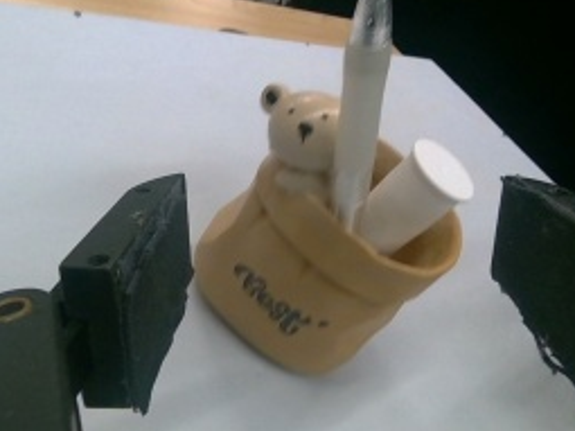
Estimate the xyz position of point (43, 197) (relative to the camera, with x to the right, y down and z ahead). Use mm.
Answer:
(-103, -8, 208)

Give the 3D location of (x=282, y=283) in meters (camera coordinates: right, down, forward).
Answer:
(-0.002, 0.024, 0.174)

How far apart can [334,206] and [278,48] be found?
28.3cm

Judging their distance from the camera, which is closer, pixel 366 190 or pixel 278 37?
pixel 366 190

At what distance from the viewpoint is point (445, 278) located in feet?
0.97

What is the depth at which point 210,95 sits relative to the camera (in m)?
0.32

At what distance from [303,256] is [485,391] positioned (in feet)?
0.48

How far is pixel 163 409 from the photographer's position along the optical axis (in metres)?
0.17

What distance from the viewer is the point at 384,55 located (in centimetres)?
11.8

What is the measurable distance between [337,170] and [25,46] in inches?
8.41

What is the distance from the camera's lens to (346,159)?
0.14m

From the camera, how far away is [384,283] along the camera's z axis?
0.16 m

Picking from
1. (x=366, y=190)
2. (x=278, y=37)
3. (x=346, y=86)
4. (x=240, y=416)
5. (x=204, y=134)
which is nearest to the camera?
(x=346, y=86)

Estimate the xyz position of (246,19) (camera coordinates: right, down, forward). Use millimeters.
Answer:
(-39, -189, 465)

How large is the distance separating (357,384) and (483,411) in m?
0.07

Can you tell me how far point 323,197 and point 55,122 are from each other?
15.3 centimetres

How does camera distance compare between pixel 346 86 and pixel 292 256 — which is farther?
pixel 292 256

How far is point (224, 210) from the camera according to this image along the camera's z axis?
21.2 centimetres

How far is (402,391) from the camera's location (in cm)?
22.4

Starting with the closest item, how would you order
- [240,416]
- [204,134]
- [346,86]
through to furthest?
[346,86] < [240,416] < [204,134]

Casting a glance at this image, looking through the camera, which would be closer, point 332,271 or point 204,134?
point 332,271

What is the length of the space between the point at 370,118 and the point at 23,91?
0.20 metres

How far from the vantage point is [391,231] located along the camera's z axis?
0.575ft
